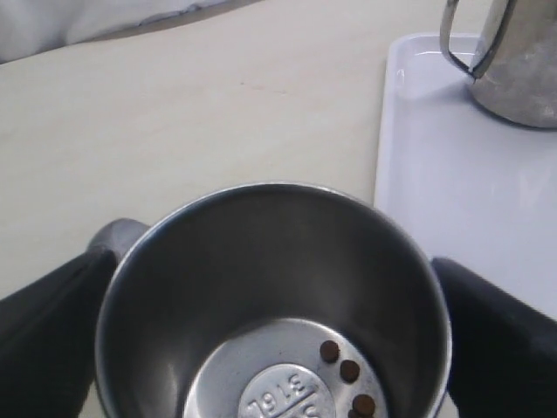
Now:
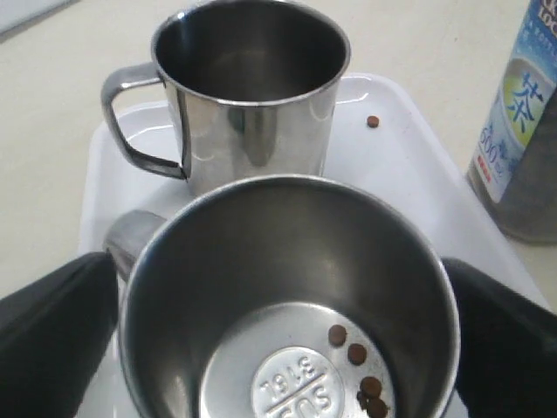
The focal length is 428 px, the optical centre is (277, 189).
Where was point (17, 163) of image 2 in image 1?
[322, 59]
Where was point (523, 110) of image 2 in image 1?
out of view
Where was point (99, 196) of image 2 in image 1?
[388, 89]
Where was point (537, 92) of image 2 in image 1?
out of view
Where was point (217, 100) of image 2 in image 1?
out of view
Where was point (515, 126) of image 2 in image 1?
out of view
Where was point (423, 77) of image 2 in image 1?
out of view
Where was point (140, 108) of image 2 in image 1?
[424, 37]
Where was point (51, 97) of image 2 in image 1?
[345, 22]
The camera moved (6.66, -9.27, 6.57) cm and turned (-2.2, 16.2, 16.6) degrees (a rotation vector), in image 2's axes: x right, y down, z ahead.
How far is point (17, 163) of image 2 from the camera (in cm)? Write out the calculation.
In image 1: (322, 59)
Lens distortion: small
Corrected for the turn = (322, 59) rotated by (2.2, -16.2, -16.6) degrees = (158, 48)
Disparity in x = 158 - 17 = 141 px
Pixels from centre = 158 - 277 = -119 px
Depth = (focal length * move right - pixels from centre * move ahead) / disparity = (428 * 6.66 - (-119) * 6.57) / 141 = (2850.48 - (-781.83)) / 141 = 3632.31 / 141 = 25.8 cm
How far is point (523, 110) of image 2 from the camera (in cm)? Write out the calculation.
In image 1: out of view, so can't triangulate
Estimated depth ≈ 17.9 cm
